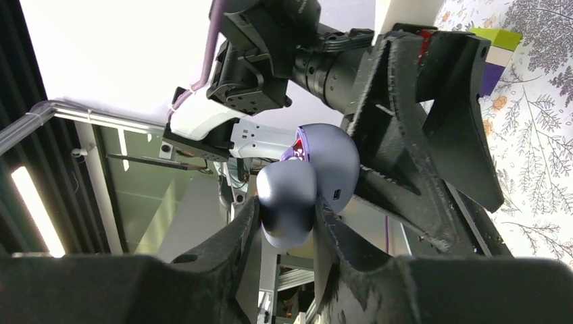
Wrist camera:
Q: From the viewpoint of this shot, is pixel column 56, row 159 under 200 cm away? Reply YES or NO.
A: NO.
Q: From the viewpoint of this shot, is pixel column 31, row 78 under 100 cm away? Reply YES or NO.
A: NO.
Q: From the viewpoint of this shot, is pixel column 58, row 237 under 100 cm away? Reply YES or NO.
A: NO.
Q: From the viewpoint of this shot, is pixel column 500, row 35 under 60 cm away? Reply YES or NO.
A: YES.
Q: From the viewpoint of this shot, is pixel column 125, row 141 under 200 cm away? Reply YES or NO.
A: NO.
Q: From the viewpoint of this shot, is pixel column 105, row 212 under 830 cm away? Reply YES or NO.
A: YES.
